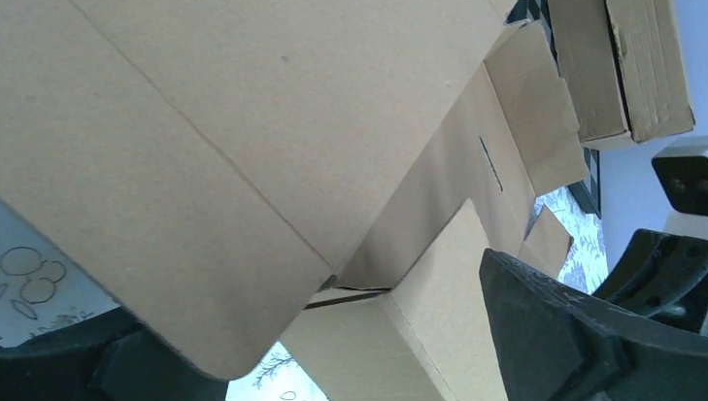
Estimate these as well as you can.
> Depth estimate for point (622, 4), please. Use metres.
0.467 m
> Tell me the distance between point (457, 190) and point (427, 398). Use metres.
0.188 m
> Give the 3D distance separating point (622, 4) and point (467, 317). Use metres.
0.478 m
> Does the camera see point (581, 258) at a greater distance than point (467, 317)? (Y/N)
Y
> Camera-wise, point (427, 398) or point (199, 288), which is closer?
point (199, 288)
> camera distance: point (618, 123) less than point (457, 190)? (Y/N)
N
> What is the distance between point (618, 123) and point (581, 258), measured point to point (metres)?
0.192 m
